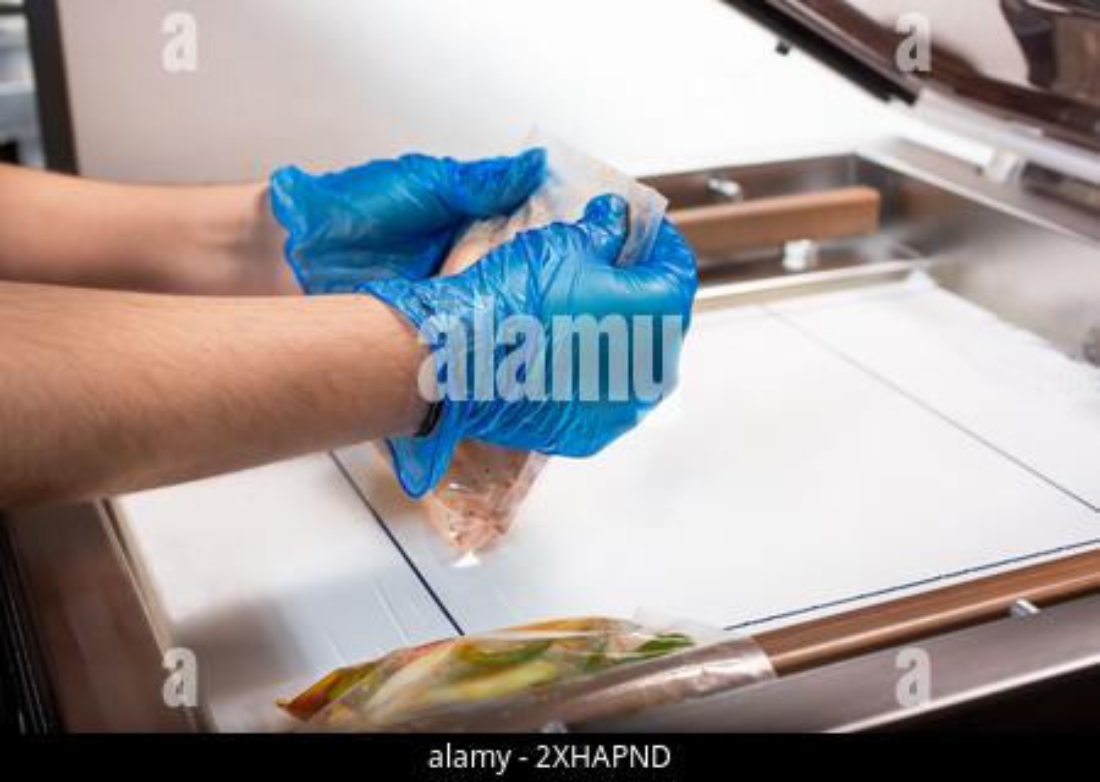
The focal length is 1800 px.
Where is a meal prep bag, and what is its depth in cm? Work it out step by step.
Position in the image: (499, 467)
Edges: (455, 546), (587, 160)
Size in pixels = √((587 − 455)² + (546 − 160)²) = 408 px
Actual size ≈ 20.4 cm
Depth = focal length × actual size / size in pixels = 1800 × 20.4 / 408 = 90.0 cm
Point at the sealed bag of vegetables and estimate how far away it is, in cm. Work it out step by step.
Position in the image: (526, 678)
Edges: (282, 702), (761, 653)
Size in pixels = √((761 − 282)² + (702 − 653)²) = 481 px
Actual size ≈ 19.6 cm
Depth = focal length × actual size / size in pixels = 1800 × 19.6 / 481 = 73.3 cm
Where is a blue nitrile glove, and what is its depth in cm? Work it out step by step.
Position in the image: (543, 304)
Edges: (389, 445), (680, 238)
Size in pixels = √((680 − 389)² + (445 − 238)²) = 357 px
Actual size ≈ 16.8 cm
Depth = focal length × actual size / size in pixels = 1800 × 16.8 / 357 = 84.7 cm
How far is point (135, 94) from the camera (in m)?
1.127
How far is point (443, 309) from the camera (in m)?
0.823
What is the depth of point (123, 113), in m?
1.132
